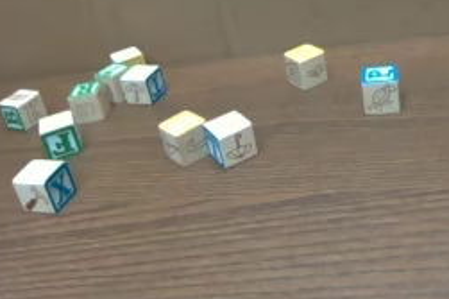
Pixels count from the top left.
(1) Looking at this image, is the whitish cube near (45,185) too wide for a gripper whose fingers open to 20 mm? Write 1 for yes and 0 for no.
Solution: 1
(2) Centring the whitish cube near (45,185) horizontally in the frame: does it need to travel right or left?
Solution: right
